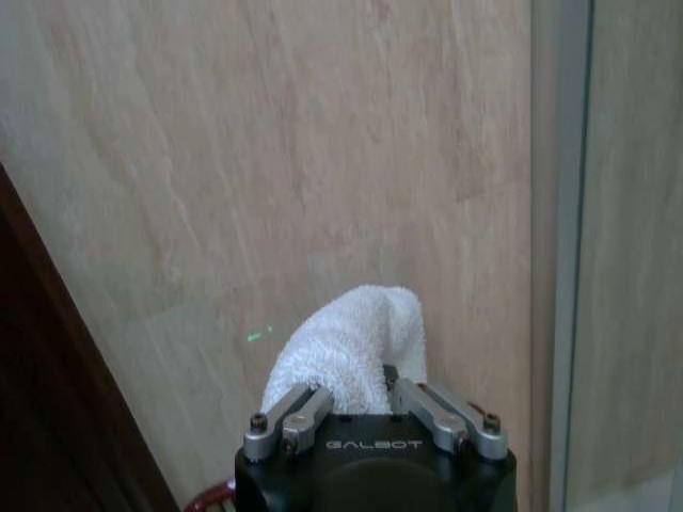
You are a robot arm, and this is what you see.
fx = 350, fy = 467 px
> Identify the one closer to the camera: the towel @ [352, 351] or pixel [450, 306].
The towel @ [352, 351].
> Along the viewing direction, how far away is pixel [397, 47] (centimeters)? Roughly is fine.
32 cm.
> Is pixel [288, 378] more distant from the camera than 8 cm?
Yes.
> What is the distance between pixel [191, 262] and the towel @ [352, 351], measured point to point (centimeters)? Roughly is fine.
25 cm.
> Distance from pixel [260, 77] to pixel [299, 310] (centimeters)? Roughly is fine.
18 cm.
